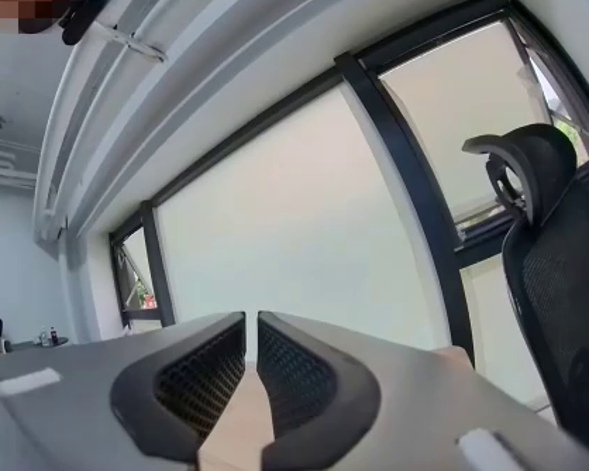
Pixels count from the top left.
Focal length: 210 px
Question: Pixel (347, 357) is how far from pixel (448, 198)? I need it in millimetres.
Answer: ~890 millimetres

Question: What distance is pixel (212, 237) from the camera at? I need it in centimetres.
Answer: Pixel (212, 237) sits about 121 centimetres away.

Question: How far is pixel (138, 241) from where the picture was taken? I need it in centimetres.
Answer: I'd estimate 169 centimetres.

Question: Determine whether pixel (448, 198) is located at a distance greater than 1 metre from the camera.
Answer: No.

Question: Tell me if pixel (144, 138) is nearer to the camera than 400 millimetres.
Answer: No.

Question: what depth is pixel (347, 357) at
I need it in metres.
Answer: Its depth is about 0.07 metres.

